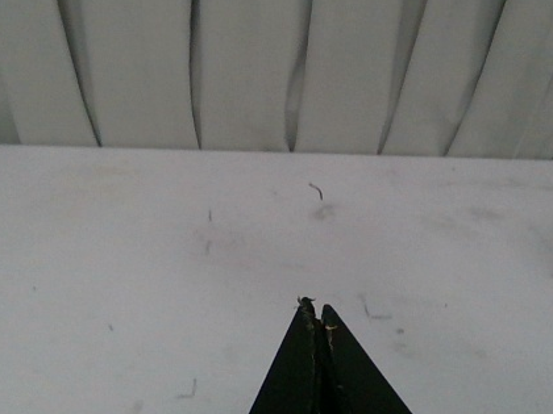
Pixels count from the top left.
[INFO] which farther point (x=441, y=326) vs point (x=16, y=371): Point (x=441, y=326).
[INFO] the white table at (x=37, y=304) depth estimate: 43.1 cm.
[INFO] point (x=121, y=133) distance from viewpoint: 63.3 cm.
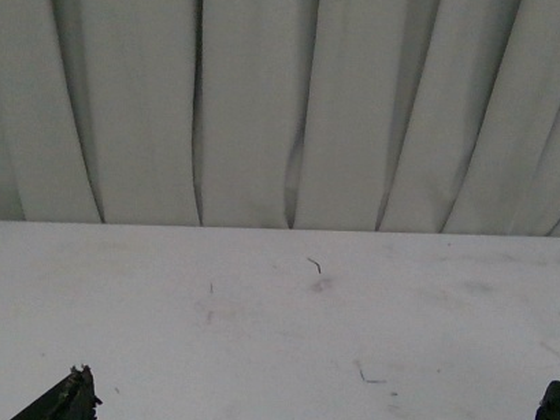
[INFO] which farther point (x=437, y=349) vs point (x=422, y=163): Point (x=422, y=163).
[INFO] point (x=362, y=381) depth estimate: 46.4 cm.
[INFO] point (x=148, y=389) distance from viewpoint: 44.1 cm.
